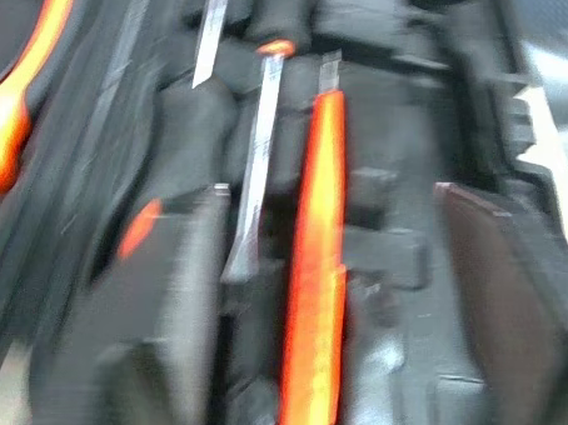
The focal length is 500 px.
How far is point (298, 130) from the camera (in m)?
0.157
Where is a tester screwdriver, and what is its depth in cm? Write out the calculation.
Location: (312, 263)
Edges: (293, 252), (340, 256)
Size in pixels = √((340 − 293)² + (256 − 252)²) = 47 px
Actual size ≈ 1.3 cm
Depth = focal length × actual size / size in pixels = 500 × 1.3 / 47 = 13.8 cm
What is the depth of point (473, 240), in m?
0.088
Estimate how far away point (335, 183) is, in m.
0.149
